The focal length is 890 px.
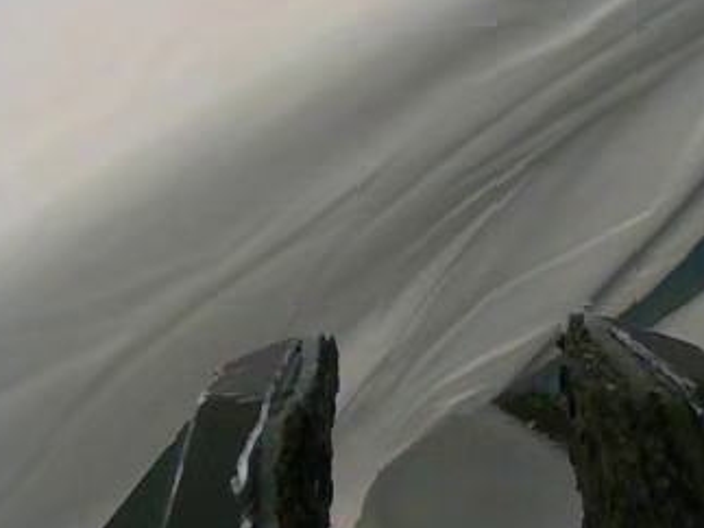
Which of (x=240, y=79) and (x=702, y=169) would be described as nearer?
(x=240, y=79)

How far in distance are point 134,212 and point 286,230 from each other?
0.135 ft

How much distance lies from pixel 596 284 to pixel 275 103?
0.179 m

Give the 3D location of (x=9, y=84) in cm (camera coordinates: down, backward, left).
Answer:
(-3.9, -19.2, 7.5)

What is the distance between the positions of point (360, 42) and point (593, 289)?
17.3 cm

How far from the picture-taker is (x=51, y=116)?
18.8 cm

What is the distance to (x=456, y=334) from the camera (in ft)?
1.005

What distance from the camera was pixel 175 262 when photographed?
0.211m

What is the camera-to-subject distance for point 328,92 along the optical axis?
0.655ft

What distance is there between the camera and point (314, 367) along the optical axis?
91mm

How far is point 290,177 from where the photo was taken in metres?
0.210

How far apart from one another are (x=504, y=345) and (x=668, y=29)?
0.433ft

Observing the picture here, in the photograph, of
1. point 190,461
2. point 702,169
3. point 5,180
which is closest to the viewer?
point 190,461

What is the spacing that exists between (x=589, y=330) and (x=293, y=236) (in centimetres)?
13.6

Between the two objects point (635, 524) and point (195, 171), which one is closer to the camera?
point (635, 524)

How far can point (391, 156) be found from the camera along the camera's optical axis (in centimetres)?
22.2

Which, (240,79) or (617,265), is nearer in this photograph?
(240,79)

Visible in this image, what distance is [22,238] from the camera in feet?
0.625

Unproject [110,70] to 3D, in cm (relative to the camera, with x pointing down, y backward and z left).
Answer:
(-4.1, -19.1, 5.3)

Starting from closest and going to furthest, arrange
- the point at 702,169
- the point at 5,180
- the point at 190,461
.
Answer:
the point at 190,461, the point at 5,180, the point at 702,169

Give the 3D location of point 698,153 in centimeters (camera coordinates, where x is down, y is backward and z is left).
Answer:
(-3.8, -30.4, -12.0)

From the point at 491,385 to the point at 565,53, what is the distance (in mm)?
154

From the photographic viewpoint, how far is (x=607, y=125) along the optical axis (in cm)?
26.2
